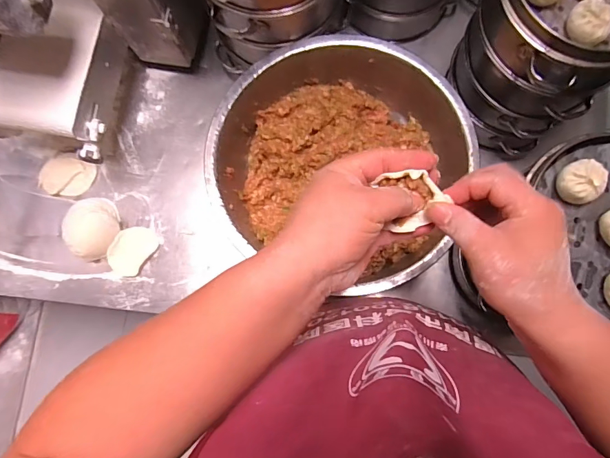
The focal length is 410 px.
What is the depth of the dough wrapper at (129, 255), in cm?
61.2
